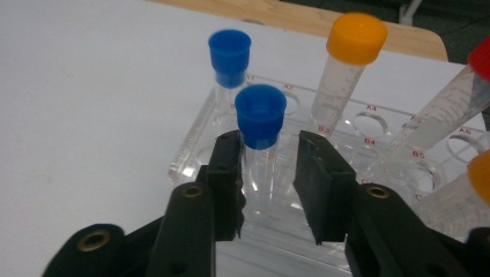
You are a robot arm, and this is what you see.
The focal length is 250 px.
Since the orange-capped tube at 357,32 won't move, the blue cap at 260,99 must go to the right in the image to meet it.
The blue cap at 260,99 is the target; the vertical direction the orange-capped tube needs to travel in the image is down.
